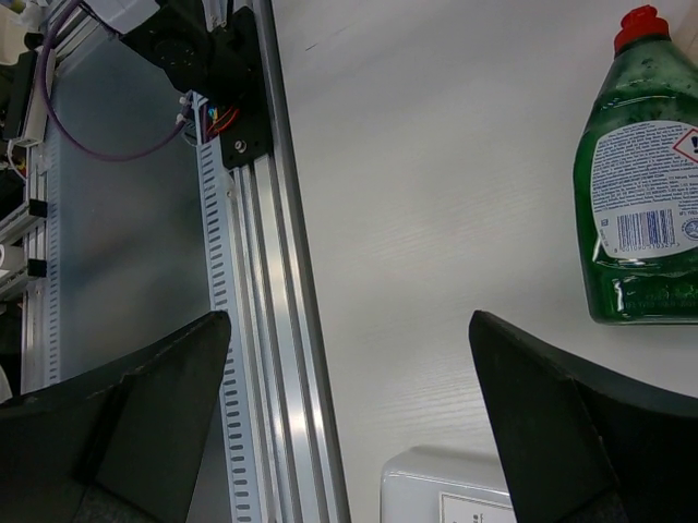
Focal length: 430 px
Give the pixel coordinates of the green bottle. <644, 218>
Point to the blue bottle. No blue bottle visible.
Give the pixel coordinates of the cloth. Not found.
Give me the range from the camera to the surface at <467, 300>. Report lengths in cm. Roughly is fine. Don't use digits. Thirty-four centimetres.
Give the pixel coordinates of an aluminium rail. <274, 328>
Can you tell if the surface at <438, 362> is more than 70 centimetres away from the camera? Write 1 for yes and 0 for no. 0
